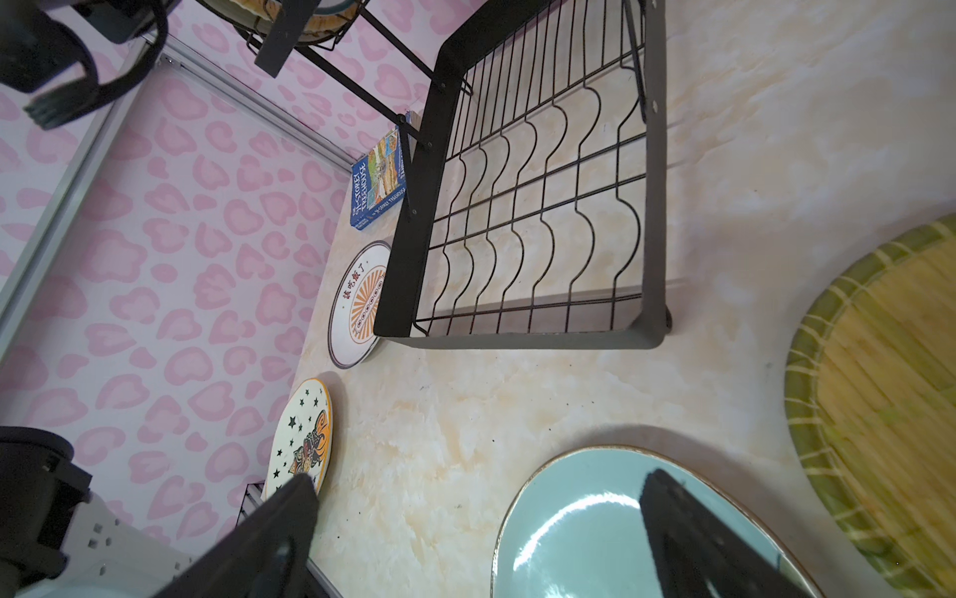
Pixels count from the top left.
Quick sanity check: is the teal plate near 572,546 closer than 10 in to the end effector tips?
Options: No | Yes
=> Yes
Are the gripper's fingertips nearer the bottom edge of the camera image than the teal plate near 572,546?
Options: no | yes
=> no
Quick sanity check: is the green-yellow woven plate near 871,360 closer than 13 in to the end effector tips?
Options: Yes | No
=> Yes
